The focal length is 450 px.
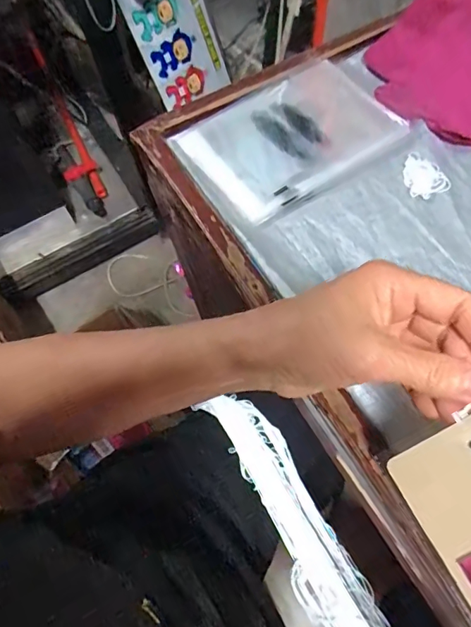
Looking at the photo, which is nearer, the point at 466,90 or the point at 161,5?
the point at 466,90

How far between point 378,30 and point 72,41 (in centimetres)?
131.5

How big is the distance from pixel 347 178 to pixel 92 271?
3.071 ft

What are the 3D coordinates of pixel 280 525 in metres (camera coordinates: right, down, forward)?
(0.047, 0.217, 0.466)

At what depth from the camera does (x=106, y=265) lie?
48.59 inches

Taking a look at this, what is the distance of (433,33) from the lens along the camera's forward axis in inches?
20.59

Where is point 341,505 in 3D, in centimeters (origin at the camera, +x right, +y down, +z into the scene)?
(12.7, 23.0, 54.5)

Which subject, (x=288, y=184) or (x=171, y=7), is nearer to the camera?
(x=288, y=184)

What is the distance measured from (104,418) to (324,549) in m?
0.295

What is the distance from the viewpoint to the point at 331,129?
451 millimetres

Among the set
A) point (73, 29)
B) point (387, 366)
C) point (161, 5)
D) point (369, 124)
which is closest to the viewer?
point (387, 366)

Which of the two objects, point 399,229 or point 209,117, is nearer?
point 399,229

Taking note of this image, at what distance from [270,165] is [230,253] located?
0.368 feet

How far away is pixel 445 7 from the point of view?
0.534m

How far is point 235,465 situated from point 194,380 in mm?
254

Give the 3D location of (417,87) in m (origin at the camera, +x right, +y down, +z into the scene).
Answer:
(0.204, -0.253, 0.508)

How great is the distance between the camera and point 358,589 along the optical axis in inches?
17.82

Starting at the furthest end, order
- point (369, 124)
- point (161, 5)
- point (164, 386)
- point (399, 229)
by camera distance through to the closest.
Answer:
point (161, 5)
point (369, 124)
point (399, 229)
point (164, 386)

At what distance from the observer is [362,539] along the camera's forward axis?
0.522 meters

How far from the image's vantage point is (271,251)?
400 millimetres

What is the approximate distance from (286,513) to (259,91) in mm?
440

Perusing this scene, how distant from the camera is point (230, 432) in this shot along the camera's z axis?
511mm

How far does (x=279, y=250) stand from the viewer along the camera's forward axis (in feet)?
1.317
